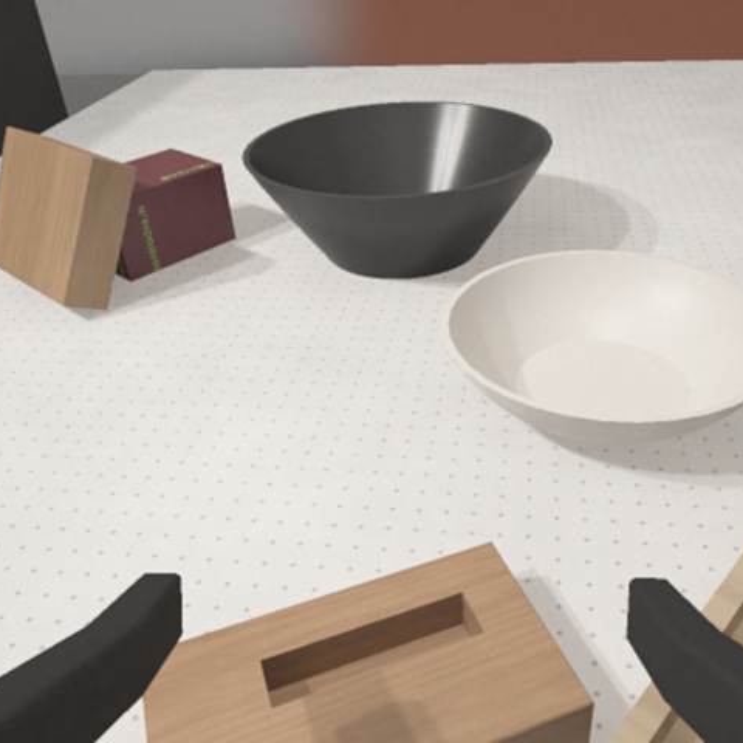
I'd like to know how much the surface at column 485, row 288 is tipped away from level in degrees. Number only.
62
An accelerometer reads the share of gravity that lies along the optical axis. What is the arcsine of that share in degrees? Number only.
33
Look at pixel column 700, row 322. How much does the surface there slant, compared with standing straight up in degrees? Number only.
42
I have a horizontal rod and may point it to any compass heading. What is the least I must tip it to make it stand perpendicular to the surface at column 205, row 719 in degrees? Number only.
90
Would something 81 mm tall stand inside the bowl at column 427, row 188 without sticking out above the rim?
No.
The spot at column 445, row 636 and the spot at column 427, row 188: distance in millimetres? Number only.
327
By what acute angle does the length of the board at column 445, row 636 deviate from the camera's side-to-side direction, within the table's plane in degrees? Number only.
18
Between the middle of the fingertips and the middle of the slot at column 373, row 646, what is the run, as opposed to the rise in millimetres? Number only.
23
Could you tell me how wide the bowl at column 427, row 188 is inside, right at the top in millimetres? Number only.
159
